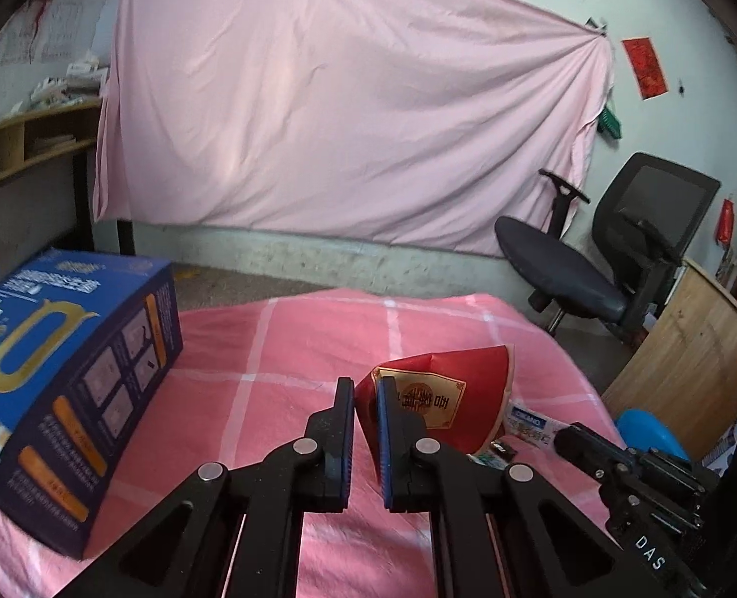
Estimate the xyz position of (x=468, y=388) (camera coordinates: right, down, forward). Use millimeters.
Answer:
(44, 39, 124)

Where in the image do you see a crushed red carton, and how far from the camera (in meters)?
(441, 396), 0.125 meters

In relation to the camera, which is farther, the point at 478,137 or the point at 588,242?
the point at 588,242

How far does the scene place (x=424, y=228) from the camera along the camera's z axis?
1.098 meters

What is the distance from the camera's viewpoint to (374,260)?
47.51 inches

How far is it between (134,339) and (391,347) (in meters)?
0.183

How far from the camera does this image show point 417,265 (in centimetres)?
123.2

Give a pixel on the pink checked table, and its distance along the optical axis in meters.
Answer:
(271,351), 0.210 meters

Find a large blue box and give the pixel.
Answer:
(62, 371)

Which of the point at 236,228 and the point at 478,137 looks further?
the point at 236,228

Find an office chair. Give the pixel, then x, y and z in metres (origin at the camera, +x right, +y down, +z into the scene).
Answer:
(573, 277), at (0.472, -0.053, 0.589)

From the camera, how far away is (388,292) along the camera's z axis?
1.294 metres

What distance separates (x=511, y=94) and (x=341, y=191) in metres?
0.727

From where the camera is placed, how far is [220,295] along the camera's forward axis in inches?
41.36

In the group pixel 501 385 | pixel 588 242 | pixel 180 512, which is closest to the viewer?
pixel 180 512

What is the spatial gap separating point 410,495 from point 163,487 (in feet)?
0.435

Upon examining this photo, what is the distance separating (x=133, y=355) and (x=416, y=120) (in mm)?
1024

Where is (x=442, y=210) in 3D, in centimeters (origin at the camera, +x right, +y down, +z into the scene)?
(26.8, -32.2, 105.7)

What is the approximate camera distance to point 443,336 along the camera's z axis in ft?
0.859

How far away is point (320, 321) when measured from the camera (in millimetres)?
247

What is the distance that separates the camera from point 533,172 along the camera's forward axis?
0.959 m
